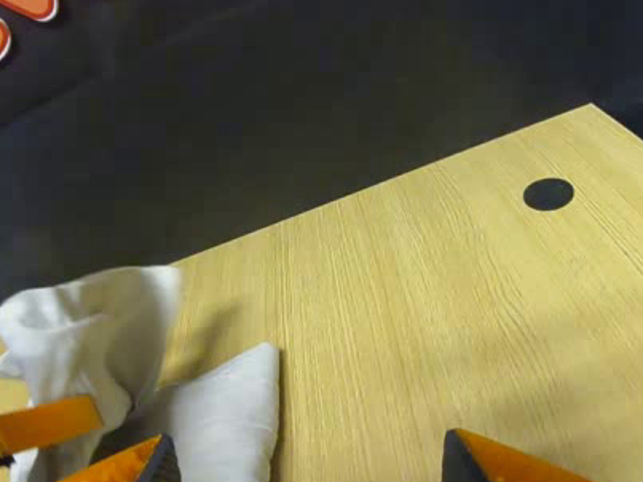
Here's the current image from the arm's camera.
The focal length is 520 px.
<question>Depth estimate for the surface at [439, 155], please.
A. 23.4 inches B. 12.1 inches</question>
<answer>A. 23.4 inches</answer>
<question>In the actual world, the surface at [439, 155] is how far from the surface at [208, 19]?
A. 21.2 inches B. 12.6 inches</question>
<answer>B. 12.6 inches</answer>
<question>how far away is the surface at [208, 19] from the camera in this shot
A. 17.0 inches B. 1.9 inches C. 4.0 inches D. 8.2 inches</question>
<answer>A. 17.0 inches</answer>
<question>What's the depth to the surface at [627, 107]?
A. 31.9 inches B. 71.9 inches C. 21.2 inches D. 47.9 inches</question>
<answer>C. 21.2 inches</answer>
<question>In this picture, how far from the camera is the surface at [278, 206]?
A. 43.6 inches B. 76.4 inches C. 134.0 inches D. 24.9 inches</question>
<answer>D. 24.9 inches</answer>
<question>What's the as-the-crow-flies distance from the surface at [627, 107] to the surface at [278, 206]?
A. 18.6 inches B. 12.5 inches C. 8.4 inches</question>
<answer>A. 18.6 inches</answer>
